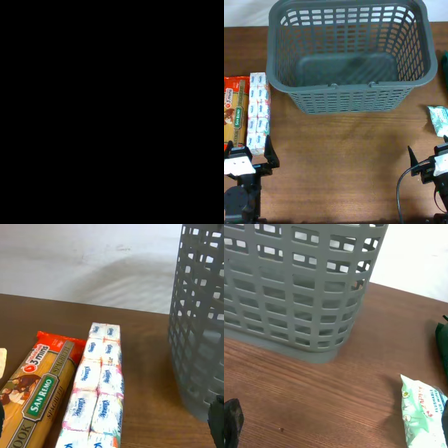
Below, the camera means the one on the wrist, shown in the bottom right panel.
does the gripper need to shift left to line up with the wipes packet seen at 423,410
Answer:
No.
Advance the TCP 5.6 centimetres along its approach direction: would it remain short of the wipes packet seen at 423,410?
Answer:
Yes.
